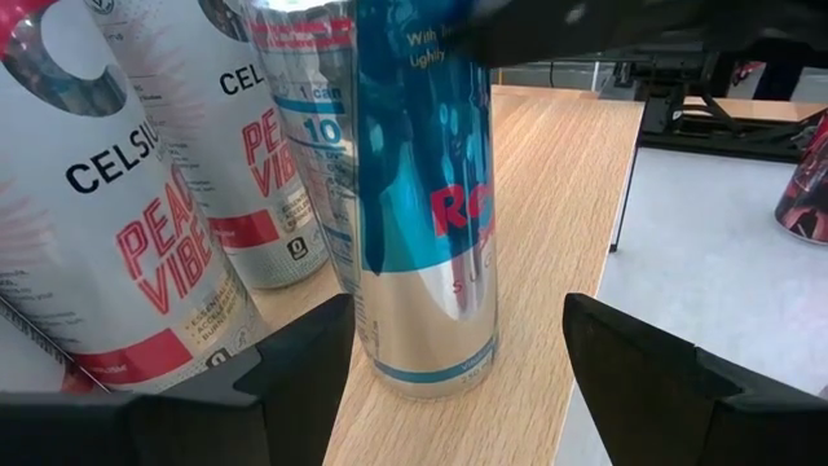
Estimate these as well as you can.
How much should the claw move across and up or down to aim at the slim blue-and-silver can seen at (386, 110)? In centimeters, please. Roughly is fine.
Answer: 2 cm left and 5 cm up.
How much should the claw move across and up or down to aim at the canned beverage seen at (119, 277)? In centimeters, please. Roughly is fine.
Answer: 9 cm left and 1 cm up.
